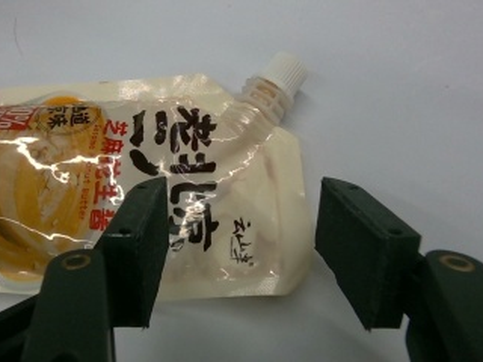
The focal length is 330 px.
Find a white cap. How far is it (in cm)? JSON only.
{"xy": [283, 71], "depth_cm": 13.6}
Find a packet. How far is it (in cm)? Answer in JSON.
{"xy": [26, 159], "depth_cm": 11.8}
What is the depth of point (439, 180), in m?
0.123
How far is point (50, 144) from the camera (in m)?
0.121
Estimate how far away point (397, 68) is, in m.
0.146
